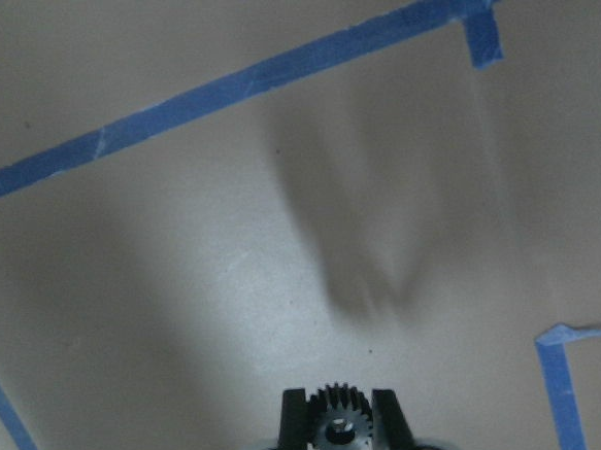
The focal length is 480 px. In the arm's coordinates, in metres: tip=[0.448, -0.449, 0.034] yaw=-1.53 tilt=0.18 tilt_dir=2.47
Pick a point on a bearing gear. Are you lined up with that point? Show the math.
Bearing gear: pixel (340, 412)
Spot straight below the gripper: (338, 419)
Offset right in the image ≈ 0.001 m
Offset up in the image ≈ 0.011 m
Image right, in the arm's axes = (cos(yaw), sin(yaw)) = (cos(-1.53), sin(-1.53)) = (0.041, -0.999)
Image up, in the arm's axes = (-sin(yaw), cos(yaw)) = (0.999, 0.041)
Move = offset right · image right + offset up · image up = 0.001 · (0.041, -0.999) + 0.011 · (0.999, 0.041) = (0.011, -0.001) m
New position = tip + move = (0.448, -0.449) + (0.011, -0.001) = (0.459, -0.450) m
Length of the move = √(0.011² + (-0.001)²) = 0.011 m
Lined up (within 0.02 m)? 0.011 < 0.02, so yes
